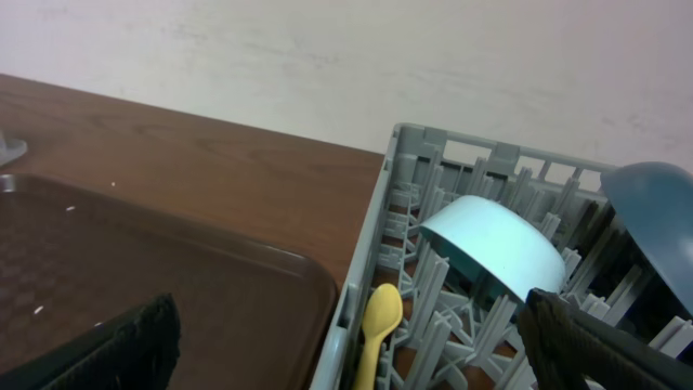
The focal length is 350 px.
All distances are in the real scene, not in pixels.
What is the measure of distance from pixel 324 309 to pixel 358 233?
124 mm

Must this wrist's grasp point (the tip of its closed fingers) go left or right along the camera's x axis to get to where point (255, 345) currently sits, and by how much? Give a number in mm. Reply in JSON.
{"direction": "left", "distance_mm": 68}

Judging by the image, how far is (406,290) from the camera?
32.5cm

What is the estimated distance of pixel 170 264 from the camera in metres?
0.328

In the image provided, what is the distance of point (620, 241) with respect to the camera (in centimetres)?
33.1

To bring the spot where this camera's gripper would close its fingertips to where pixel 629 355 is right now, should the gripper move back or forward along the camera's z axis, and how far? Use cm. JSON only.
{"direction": "back", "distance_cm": 3.3}

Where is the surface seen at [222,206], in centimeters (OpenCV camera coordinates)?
(-14.4, 1.6, 42.1)

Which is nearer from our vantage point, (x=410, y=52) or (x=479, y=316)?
(x=479, y=316)

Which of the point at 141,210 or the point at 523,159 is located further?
the point at 523,159

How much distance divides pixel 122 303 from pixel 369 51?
0.451 metres

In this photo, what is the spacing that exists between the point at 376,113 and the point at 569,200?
301mm

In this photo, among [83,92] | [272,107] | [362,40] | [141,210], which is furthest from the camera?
[83,92]

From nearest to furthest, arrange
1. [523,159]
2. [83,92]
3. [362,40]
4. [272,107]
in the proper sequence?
[523,159]
[362,40]
[272,107]
[83,92]

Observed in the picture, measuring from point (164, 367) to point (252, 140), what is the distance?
20.89 inches

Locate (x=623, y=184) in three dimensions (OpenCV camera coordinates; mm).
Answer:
(230, -7, 286)

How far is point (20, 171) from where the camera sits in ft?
1.380

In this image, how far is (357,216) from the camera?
0.445m

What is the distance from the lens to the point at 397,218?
0.433 m

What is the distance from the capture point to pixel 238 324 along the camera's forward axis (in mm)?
285

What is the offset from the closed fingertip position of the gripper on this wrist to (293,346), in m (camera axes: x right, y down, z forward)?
(-0.038, 0.085, 0.181)

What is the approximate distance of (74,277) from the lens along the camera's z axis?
0.300 meters

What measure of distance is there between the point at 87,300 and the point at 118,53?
0.525 metres

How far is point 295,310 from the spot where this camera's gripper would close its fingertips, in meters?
0.225

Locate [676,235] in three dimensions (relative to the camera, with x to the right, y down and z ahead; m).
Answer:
(0.232, 0.029, 0.243)

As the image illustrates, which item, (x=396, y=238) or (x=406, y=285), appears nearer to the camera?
(x=406, y=285)

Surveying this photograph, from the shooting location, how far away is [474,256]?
23.8 centimetres

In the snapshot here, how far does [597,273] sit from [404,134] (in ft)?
0.844
